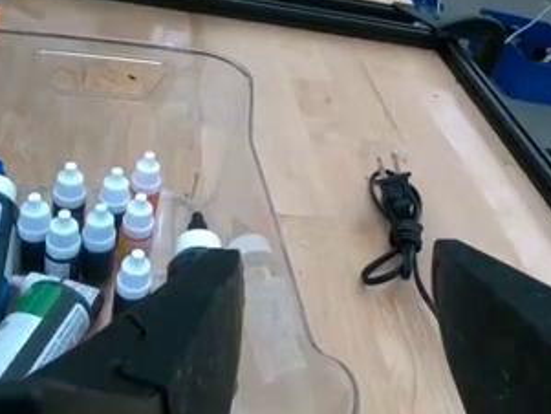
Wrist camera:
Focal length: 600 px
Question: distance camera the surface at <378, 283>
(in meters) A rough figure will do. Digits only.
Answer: 0.38

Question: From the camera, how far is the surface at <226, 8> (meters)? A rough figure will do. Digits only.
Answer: 0.62

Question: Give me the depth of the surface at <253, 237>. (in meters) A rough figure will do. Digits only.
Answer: 0.39

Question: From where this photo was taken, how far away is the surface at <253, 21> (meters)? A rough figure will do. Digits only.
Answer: 0.63

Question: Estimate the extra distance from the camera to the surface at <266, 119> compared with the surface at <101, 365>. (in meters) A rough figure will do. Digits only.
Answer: 0.43

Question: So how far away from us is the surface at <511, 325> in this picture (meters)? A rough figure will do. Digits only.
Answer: 0.08

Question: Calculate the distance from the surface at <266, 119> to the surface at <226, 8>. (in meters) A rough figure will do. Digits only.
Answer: 0.19

